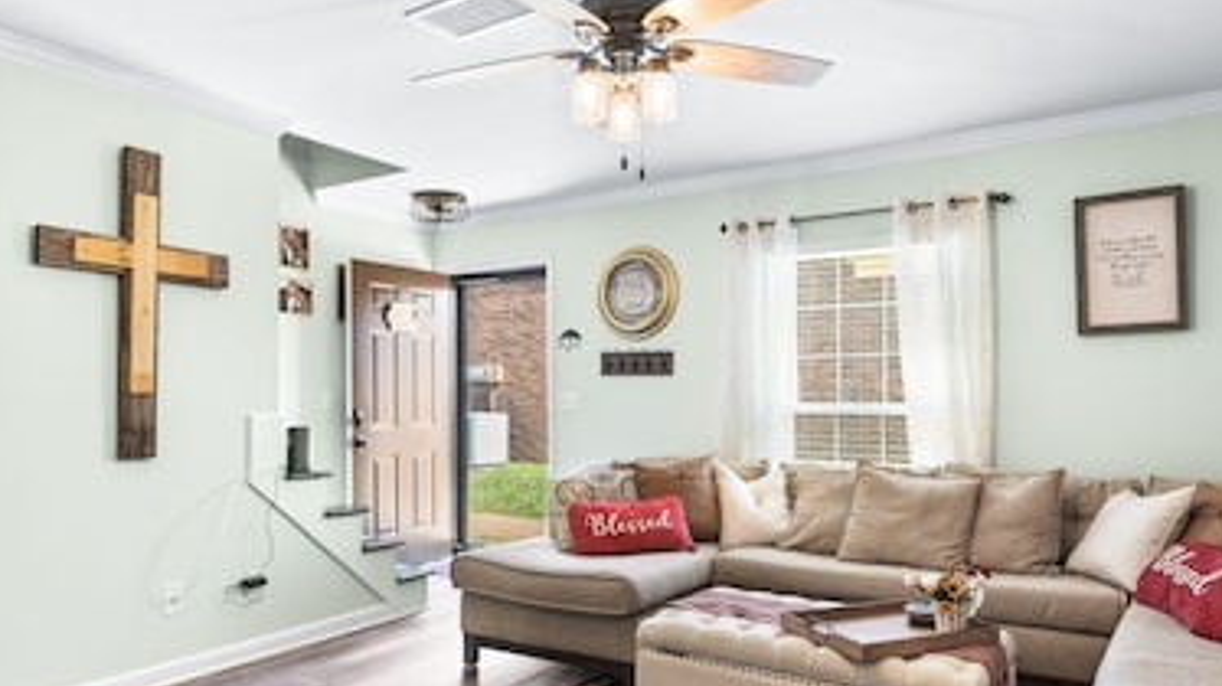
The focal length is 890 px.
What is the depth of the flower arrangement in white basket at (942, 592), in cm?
280.9
